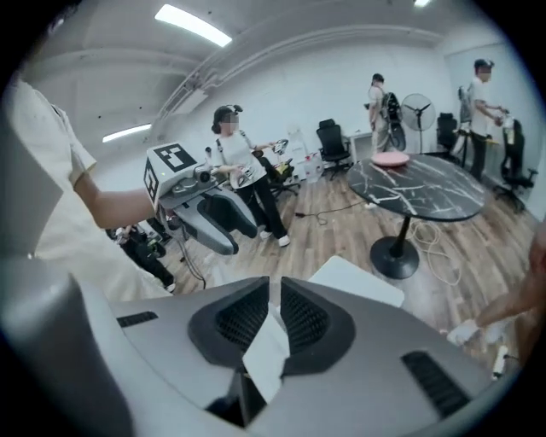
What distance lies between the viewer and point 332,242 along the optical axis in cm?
121.2

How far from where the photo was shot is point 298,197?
2.251 m

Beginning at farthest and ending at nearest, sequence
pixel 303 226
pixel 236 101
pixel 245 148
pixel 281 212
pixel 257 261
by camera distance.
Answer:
pixel 236 101 → pixel 281 212 → pixel 303 226 → pixel 257 261 → pixel 245 148

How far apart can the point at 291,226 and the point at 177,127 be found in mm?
4621

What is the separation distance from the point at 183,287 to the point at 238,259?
86.5 cm

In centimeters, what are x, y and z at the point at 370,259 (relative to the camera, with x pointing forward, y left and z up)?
(89.2, -79.3, -35.9)

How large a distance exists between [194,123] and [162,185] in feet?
14.281

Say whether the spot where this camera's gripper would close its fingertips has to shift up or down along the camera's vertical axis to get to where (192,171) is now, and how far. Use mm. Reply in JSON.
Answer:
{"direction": "up", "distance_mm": 120}

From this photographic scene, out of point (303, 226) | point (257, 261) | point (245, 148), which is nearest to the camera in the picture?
point (245, 148)

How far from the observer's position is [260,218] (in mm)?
1515

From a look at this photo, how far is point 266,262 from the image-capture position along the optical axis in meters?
1.315

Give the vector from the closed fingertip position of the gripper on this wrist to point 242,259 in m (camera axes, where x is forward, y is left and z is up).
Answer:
(1.357, 0.372, -0.474)

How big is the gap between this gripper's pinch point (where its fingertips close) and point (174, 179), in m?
0.166

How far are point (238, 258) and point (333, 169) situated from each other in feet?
8.535

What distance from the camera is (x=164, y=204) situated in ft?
0.451

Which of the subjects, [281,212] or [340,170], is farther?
[340,170]

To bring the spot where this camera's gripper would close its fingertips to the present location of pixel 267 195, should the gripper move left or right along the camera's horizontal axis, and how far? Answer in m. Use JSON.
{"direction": "left", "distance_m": 0.067}

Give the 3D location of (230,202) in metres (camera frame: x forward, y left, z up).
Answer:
(0.205, 0.072, 0.021)

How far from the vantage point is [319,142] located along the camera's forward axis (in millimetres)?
2455

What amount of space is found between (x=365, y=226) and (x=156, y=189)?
60.82 inches

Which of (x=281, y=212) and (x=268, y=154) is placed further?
(x=268, y=154)

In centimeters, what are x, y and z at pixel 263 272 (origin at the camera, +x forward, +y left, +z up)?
(121.9, 11.4, -56.9)

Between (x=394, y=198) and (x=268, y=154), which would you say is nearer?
(x=394, y=198)

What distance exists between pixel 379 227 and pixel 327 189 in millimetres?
1161

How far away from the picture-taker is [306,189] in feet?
7.897

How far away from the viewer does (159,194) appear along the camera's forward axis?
0.132 meters

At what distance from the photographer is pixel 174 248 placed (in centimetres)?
235.0
